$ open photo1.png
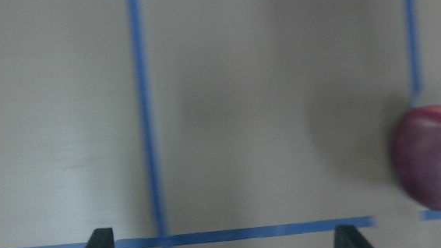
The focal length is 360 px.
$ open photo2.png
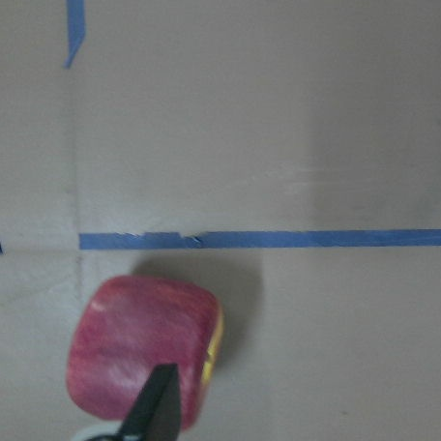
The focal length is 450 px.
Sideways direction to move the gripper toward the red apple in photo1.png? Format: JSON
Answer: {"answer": "right"}
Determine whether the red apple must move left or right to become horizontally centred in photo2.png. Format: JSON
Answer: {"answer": "right"}
